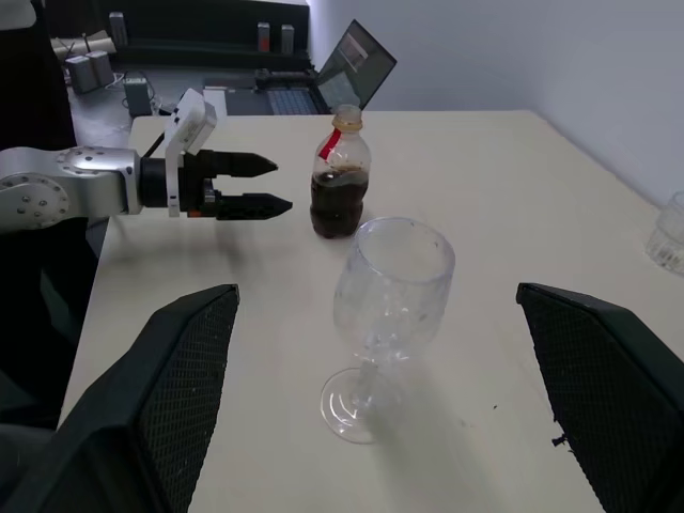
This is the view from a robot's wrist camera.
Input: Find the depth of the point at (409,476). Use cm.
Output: 31.3 cm
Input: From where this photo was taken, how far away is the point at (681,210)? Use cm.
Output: 50.6 cm
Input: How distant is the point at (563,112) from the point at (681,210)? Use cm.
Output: 35.2 cm
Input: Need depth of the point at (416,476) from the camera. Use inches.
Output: 12.3 in
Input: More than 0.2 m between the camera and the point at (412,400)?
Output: yep
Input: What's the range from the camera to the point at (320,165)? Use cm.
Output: 44.3 cm
